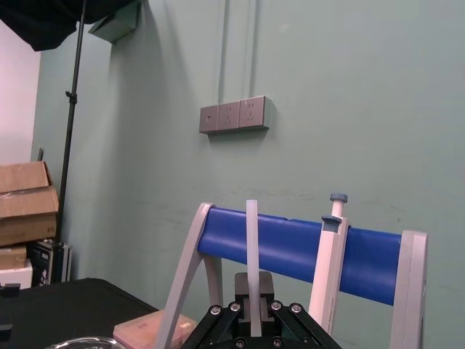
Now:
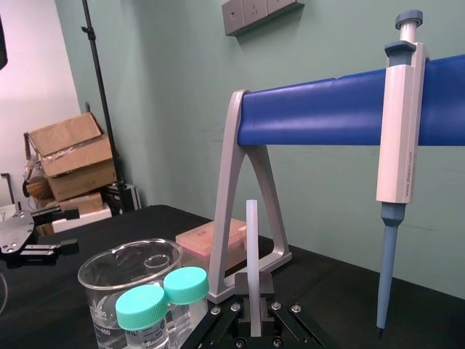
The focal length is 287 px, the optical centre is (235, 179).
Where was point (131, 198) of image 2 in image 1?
[62, 260]
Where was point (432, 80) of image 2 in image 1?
[351, 243]
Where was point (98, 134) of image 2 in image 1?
[45, 184]
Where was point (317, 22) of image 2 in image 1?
[277, 144]
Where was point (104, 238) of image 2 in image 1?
[28, 314]
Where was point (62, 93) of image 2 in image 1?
[17, 134]
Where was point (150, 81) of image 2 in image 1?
[117, 149]
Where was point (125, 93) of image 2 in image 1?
[87, 152]
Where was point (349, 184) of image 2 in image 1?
[287, 288]
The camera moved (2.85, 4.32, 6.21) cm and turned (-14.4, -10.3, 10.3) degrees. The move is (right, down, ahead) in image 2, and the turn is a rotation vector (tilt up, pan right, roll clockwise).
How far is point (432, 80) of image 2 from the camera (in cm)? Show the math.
Same point in image 1: (351, 243)
Lens distortion: small
Without the rotation = (351, 243) rotated by (14.4, 10.3, -10.3) degrees = (418, 144)
Shift in y = 144 - 80 = 64 px
Pixels from centre = 144 - 179 = -35 px
Depth = (focal length * move down - pixels from centre * move ahead) / shift = (287 * 4.32 - (-35) * 6.21) / 64 = (1239.84 - (-217.35)) / 64 = 1457.19 / 64 = 22.8 cm
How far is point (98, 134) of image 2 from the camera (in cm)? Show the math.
Same point in image 1: (45, 184)
Lens distortion: small
Without the rotation = (45, 184) rotated by (14.4, 10.3, -10.3) degrees = (107, 141)
Shift in x = 107 - 98 = 9 px, too small to triangulate
Depth ≈ 175.8 cm
